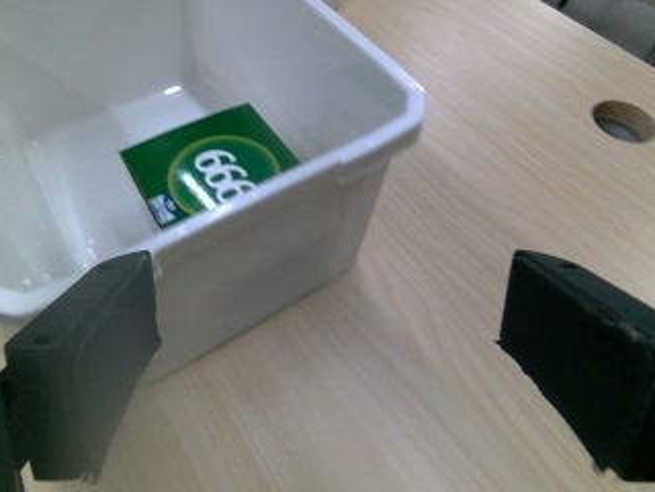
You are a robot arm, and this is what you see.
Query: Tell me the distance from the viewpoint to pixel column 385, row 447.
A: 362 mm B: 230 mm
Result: B
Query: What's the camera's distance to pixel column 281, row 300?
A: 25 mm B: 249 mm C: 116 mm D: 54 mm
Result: B
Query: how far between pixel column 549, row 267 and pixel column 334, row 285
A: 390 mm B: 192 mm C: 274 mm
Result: B
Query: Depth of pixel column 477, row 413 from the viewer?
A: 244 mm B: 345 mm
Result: A
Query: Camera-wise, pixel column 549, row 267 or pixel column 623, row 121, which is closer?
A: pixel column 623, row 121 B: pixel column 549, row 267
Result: B
